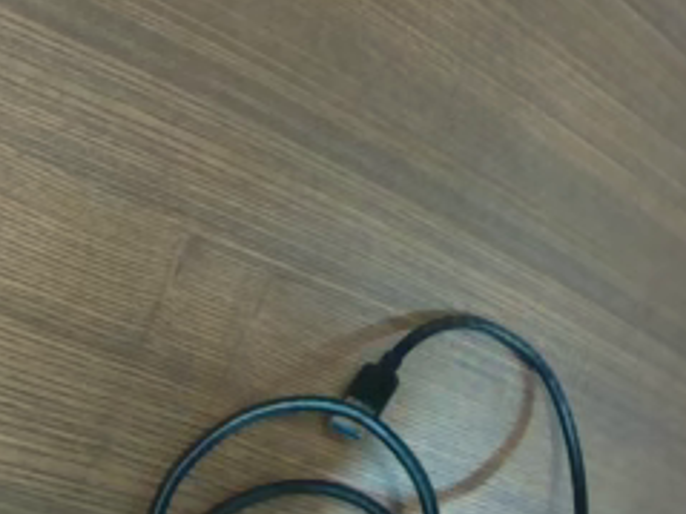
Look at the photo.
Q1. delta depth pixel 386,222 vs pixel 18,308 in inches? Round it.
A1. about 4 in

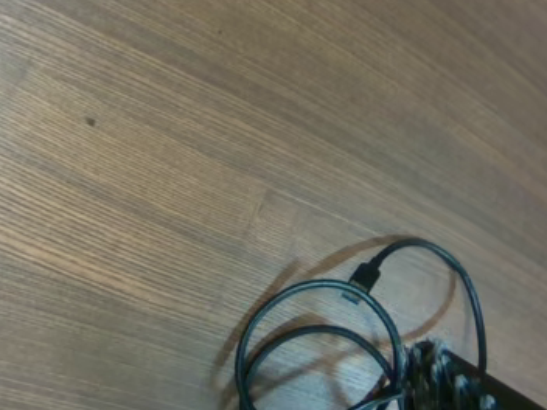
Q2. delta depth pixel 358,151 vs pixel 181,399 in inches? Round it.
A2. about 2 in

